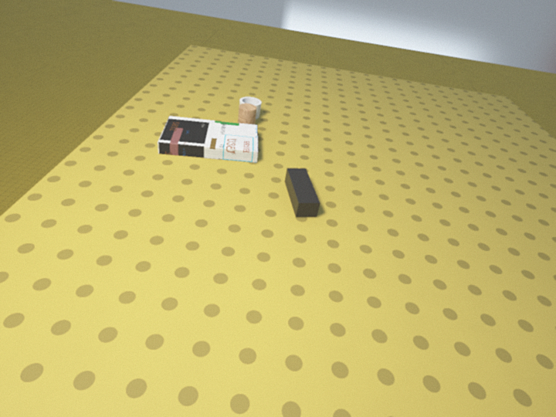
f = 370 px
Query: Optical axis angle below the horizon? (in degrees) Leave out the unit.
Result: 37
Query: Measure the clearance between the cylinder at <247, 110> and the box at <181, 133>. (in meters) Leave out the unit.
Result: 0.023
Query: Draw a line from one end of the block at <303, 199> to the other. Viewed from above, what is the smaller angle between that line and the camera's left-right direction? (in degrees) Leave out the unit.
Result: 81
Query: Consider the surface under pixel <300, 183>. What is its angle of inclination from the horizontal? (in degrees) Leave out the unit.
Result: 0
